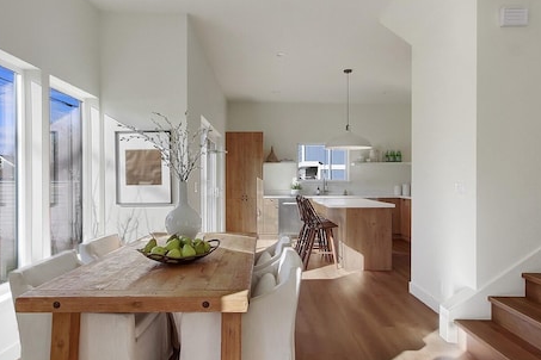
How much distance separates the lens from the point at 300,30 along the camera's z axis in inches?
179

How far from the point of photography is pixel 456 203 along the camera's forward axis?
10.4 ft

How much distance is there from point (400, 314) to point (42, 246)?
10.1 ft

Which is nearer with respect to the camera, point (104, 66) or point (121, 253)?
point (121, 253)

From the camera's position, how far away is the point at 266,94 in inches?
318

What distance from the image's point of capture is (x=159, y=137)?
13.5ft

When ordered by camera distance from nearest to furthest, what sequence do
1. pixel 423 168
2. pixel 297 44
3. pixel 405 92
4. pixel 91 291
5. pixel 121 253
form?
pixel 91 291, pixel 121 253, pixel 423 168, pixel 297 44, pixel 405 92

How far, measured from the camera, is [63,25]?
3425mm

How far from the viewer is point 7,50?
269cm

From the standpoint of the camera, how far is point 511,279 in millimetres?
2853

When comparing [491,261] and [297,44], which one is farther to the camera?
[297,44]

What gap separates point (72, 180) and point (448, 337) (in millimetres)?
3567

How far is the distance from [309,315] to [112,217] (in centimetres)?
225

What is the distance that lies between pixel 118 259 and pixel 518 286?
9.13 ft

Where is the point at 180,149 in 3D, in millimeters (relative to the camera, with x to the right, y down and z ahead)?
(-898, -304, 4029)

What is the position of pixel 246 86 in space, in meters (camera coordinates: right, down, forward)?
(-0.43, -1.71, 7.32)

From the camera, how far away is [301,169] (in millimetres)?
8849

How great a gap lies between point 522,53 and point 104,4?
3681 millimetres

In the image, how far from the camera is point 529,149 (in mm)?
2837

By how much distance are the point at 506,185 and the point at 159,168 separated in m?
3.16

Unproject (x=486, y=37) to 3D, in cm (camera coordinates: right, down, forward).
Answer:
(157, -103, 286)

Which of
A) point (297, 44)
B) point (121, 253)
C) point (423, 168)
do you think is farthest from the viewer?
point (297, 44)

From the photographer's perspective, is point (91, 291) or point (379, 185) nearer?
point (91, 291)
